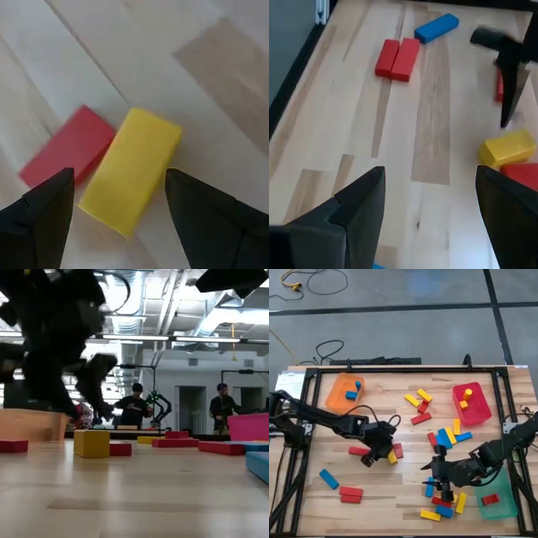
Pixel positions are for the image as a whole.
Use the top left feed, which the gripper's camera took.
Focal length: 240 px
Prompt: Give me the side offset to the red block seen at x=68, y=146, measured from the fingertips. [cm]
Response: Around 2.9 cm left.

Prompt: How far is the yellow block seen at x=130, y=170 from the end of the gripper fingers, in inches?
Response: 0.5 in away.

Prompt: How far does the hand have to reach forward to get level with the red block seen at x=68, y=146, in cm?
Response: 3.7 cm along the approach axis.

